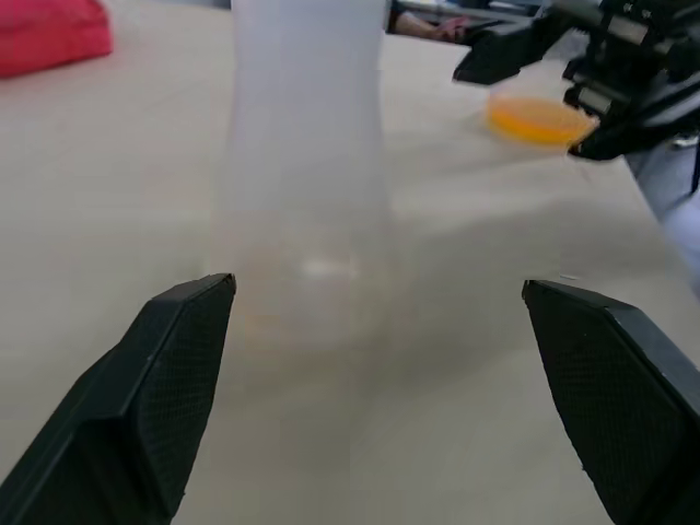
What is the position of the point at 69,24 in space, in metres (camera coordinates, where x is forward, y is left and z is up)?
(0.434, 0.288, 0.247)

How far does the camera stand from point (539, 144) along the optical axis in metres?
0.387

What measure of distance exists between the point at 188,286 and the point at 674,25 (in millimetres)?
249

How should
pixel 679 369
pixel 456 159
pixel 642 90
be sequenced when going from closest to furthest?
pixel 679 369, pixel 642 90, pixel 456 159

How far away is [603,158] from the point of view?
25.1 cm

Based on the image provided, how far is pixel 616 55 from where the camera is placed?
0.740ft

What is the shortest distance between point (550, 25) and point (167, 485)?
280mm

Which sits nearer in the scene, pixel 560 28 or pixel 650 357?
pixel 650 357

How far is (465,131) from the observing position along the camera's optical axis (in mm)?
391

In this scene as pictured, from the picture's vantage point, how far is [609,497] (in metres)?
0.068

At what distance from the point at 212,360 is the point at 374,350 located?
99 millimetres

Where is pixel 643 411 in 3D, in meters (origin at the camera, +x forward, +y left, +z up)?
(0.062, -0.043, -0.022)

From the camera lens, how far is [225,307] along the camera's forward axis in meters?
0.096

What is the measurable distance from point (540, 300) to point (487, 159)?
27.9 cm

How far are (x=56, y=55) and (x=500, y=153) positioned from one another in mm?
446

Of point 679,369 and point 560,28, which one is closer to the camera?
point 679,369

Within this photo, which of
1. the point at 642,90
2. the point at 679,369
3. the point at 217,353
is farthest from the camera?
the point at 642,90

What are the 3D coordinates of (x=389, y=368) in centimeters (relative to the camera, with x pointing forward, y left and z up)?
(16.8, -1.6, -4.0)

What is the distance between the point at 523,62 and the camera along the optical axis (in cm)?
25.2

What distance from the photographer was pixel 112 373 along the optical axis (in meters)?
0.060

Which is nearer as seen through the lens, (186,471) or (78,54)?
(186,471)

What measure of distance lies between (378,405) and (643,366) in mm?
102

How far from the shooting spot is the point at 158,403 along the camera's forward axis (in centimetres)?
6.2
